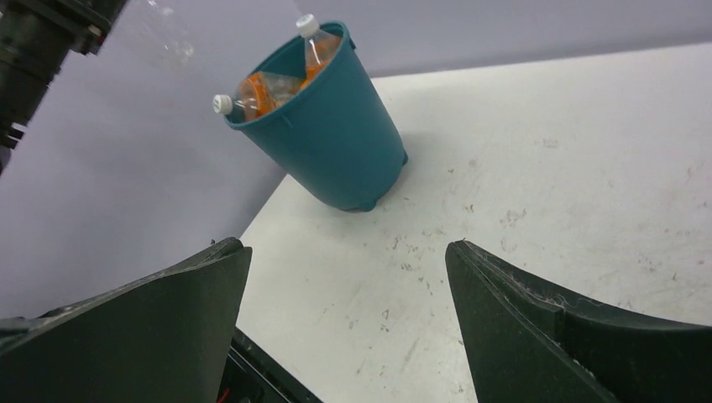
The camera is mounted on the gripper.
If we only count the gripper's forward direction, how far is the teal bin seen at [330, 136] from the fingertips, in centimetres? Roughly 35.1 cm
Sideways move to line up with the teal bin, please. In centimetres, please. Left: 3.1 cm
